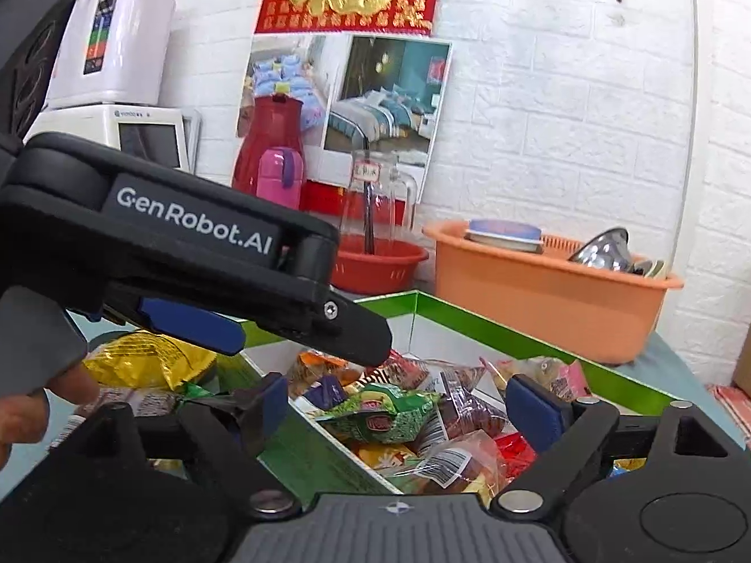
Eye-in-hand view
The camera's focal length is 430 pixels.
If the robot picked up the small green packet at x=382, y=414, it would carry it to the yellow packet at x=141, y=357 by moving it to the left in the frame.
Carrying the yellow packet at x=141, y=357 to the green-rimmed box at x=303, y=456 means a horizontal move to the right in the frame.
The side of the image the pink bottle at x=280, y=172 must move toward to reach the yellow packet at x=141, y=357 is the left.
